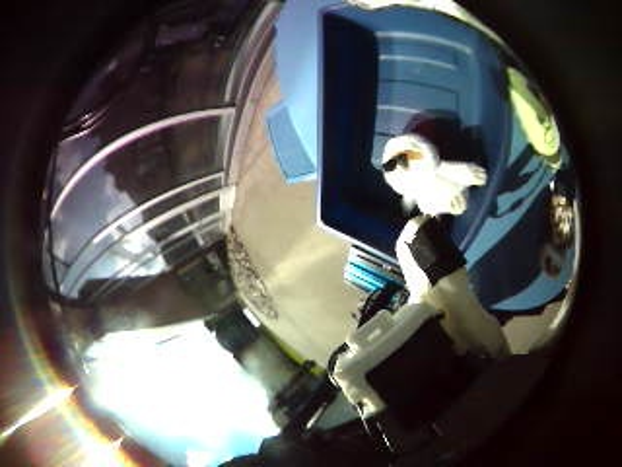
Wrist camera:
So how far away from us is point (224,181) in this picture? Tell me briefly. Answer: The distance from the camera to point (224,181) is 2181 mm.
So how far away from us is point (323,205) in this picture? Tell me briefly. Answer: The distance from the camera to point (323,205) is 266 mm.
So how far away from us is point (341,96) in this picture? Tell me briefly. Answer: The distance from the camera to point (341,96) is 169 mm.
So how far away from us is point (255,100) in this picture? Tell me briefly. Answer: The distance from the camera to point (255,100) is 1166 mm.
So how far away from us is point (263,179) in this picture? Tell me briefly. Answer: The distance from the camera to point (263,179) is 1807 mm.
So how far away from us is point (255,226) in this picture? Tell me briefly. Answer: The distance from the camera to point (255,226) is 2637 mm.
